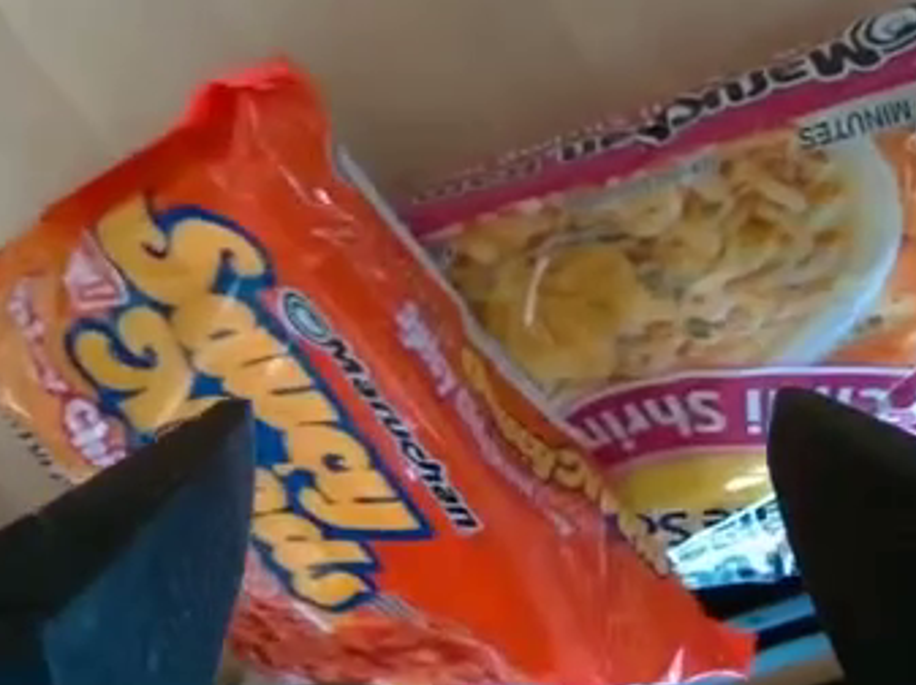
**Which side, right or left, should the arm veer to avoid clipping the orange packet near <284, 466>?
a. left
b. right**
b.

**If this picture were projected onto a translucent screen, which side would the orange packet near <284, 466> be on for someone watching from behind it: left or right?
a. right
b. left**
a.

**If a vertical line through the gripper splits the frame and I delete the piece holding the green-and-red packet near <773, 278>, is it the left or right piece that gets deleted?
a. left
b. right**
b.

